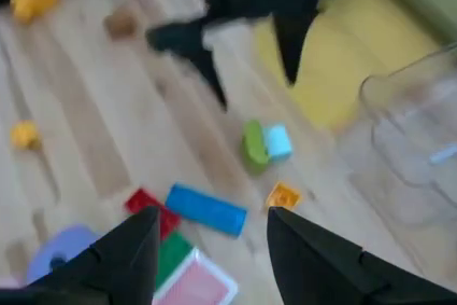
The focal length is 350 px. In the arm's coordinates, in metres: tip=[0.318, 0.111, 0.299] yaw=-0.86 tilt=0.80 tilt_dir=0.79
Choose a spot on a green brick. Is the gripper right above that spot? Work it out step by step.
Green brick: at (175, 248)
Where the gripper would land: (215, 293)
Error right in the image ≈ -0.043 m
Error up in the image ≈ 0.049 m
Image right, in the arm's axes = (cos(yaw), sin(yaw)) = (cos(-0.86), sin(-0.86)) = (0.652, -0.758)
Image up, in the arm's axes = (-sin(yaw), cos(yaw)) = (0.758, 0.652)
Move = error right × image right + error up × image up = -0.043 × (0.652, -0.758) + 0.049 × (0.758, 0.652) = (0.009, 0.065) m
Goal = tip + move = (0.318, 0.111) + (0.009, 0.065) = (0.327, 0.176) m
Distance to move = √(0.009² + 0.065²) = 0.066 m
Lined up (within 0.02 m)? 0.066 ≥ 0.02, so no
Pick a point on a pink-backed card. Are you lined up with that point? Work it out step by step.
Pink-backed card: at (193, 299)
Where the gripper would land: (215, 293)
Error right in the image ≈ -0.024 m
Error up in the image ≈ -0.005 m
Image right, in the arm's axes = (cos(yaw), sin(yaw)) = (cos(-0.86), sin(-0.86)) = (0.652, -0.758)
Image up, in the arm's axes = (-sin(yaw), cos(yaw)) = (0.758, 0.652)
Move = error right × image right + error up × image up = -0.024 × (0.652, -0.758) + (-0.005) × (0.758, 0.652) = (-0.019, 0.015) m
Goal = tip + move = (0.318, 0.111) + (-0.019, 0.015) = (0.299, 0.126) m
Distance to move = √((-0.019)² + 0.015²) = 0.024 m
Lined up (within 0.02 m)? 0.024 ≥ 0.02, so no
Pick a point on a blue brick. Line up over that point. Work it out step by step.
Blue brick: at (189, 203)
Where the gripper would land: (215, 293)
Error right in the image ≈ -0.027 m
Error up in the image ≈ 0.104 m
Image right, in the arm's axes = (cos(yaw), sin(yaw)) = (cos(-0.86), sin(-0.86)) = (0.652, -0.758)
Image up, in the arm's axes = (-sin(yaw), cos(yaw)) = (0.758, 0.652)
Move = error right × image right + error up × image up = -0.027 × (0.652, -0.758) + 0.104 × (0.758, 0.652) = (0.061, 0.088) m
Goal = tip + move = (0.318, 0.111) + (0.061, 0.088) = (0.379, 0.199) m
Distance to move = √(0.061² + 0.088²) = 0.107 m
Lined up before the move (within 0.02 m)? 0.107 ≥ 0.02, so no
